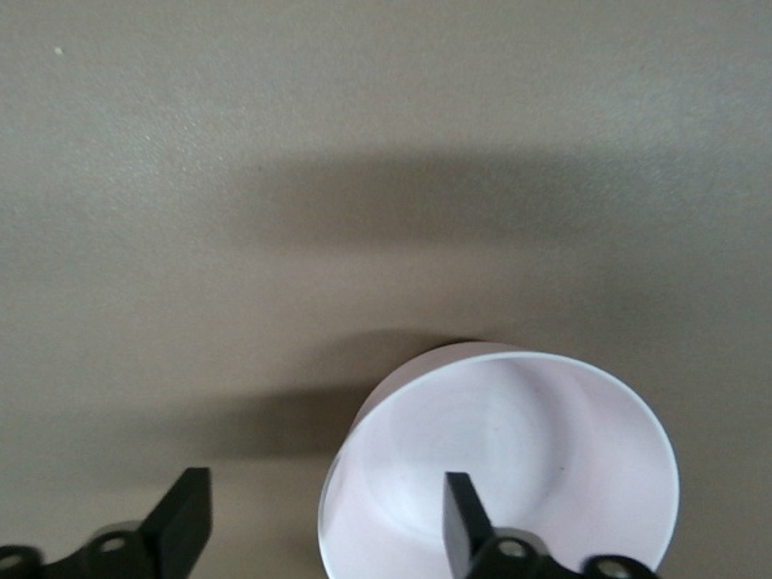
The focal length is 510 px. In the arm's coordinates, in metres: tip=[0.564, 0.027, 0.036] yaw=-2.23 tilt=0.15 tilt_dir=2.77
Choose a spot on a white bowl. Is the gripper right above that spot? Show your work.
White bowl: at (565, 453)
Spot straight below the gripper: (327, 509)
Gap right in the picture ≈ 0.090 m
Gap up in the picture ≈ 0.003 m
Picture right, in the arm's axes = (cos(yaw), sin(yaw)) = (cos(-2.23), sin(-2.23)) = (-0.612, -0.790)
Picture up, in the arm's axes = (-sin(yaw), cos(yaw)) = (0.790, -0.612)
Move = gap right × picture right + gap up × picture up = 0.090 × (-0.612, -0.790) + 0.003 × (0.790, -0.612) = (-0.053, -0.073) m
Goal = tip + move = (0.564, 0.027) + (-0.053, -0.073) = (0.511, -0.046) m
Length of the move = √((-0.053)² + (-0.073)²) = 0.090 m
Lined up (within 0.02 m)? 0.090 ≥ 0.02, so no
